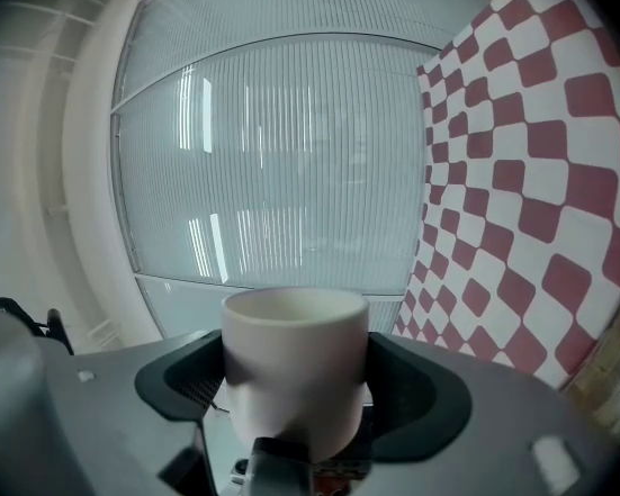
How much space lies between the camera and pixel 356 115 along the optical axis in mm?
501

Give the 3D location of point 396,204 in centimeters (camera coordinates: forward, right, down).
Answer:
(59.1, 32.0, -16.2)

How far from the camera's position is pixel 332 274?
2.319 feet

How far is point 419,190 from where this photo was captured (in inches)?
22.03

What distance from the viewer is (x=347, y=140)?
53.5 cm

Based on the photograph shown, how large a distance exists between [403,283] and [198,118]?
1111 mm

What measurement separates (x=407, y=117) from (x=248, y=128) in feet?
1.90

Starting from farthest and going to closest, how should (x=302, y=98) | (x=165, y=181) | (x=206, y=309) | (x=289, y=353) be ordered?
(x=206, y=309), (x=165, y=181), (x=302, y=98), (x=289, y=353)

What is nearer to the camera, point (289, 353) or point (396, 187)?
point (289, 353)

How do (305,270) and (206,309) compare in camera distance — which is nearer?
(305,270)

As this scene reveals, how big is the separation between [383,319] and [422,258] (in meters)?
0.37

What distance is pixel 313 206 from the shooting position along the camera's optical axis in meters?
0.62

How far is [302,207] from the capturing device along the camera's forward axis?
2.068ft

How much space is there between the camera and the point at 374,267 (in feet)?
2.23

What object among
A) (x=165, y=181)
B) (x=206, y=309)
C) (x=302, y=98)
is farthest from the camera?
(x=206, y=309)

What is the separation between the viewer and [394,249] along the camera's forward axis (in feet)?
2.12

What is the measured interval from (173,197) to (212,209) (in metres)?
0.23

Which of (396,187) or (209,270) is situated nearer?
(396,187)

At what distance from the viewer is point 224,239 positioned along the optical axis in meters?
0.70

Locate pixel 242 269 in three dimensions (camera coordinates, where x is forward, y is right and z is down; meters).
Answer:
(0.736, -0.307, 0.097)

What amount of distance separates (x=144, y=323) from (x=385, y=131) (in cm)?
197.2

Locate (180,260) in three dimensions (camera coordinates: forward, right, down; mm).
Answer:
(755, -677, 62)

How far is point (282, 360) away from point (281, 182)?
2.040 ft
